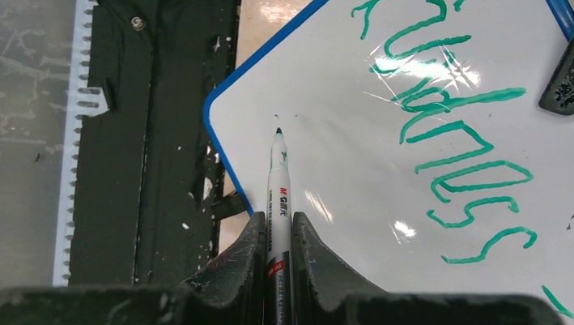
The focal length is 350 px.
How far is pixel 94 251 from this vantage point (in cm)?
28.4

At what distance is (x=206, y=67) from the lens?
293mm

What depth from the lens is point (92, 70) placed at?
0.288m

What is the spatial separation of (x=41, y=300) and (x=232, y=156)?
0.228 meters

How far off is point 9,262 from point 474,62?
361 millimetres

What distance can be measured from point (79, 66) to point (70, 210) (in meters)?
0.117

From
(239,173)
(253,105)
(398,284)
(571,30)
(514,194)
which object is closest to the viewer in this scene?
(571,30)

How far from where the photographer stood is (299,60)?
21.2 centimetres

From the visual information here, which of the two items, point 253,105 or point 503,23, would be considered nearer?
point 503,23

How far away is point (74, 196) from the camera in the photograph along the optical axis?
285mm

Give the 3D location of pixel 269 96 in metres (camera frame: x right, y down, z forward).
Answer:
(-0.012, -0.043, 0.231)

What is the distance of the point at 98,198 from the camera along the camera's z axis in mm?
285

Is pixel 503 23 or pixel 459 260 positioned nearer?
pixel 503 23

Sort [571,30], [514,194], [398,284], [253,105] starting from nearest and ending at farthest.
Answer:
[571,30]
[514,194]
[398,284]
[253,105]

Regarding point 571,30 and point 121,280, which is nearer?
point 571,30

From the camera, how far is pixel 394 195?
7.73 inches

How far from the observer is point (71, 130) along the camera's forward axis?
28.7cm

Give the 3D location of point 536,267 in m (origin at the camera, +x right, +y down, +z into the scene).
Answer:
(0.120, 0.050, 0.163)

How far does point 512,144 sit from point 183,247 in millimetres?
243

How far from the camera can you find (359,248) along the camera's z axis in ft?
0.711

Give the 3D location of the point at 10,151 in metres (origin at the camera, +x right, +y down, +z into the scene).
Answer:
(-0.226, -0.009, 0.286)

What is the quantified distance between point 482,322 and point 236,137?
23.2 cm

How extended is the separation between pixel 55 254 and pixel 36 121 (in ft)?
0.362
